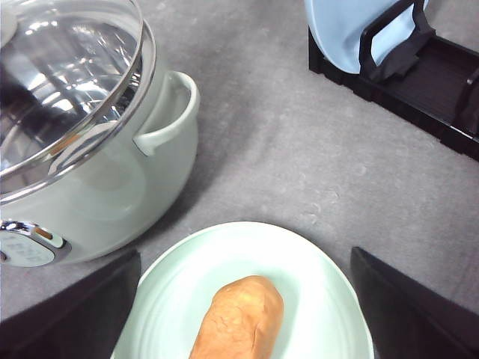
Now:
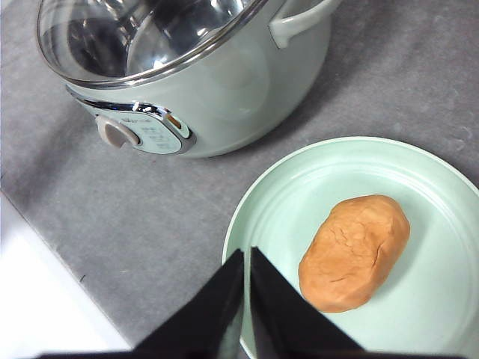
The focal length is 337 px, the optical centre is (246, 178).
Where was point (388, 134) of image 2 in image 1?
[257, 216]
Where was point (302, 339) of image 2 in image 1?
on the gripper
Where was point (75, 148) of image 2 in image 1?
out of view
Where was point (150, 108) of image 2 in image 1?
[15, 224]
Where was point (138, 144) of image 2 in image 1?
[5, 260]
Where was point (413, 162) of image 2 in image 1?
[278, 240]
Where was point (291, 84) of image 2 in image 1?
[165, 182]
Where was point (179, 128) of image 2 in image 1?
[51, 239]
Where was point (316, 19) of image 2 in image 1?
[175, 133]
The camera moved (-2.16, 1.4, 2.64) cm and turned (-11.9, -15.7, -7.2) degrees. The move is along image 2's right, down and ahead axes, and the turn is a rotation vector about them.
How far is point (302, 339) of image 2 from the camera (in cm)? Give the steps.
Match in image 1: it moves with the camera, so can't triangulate
Depth ≈ 7.0 cm
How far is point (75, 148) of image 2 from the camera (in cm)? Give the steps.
Match in image 1: out of view, so can't triangulate
Depth ≈ 43.0 cm
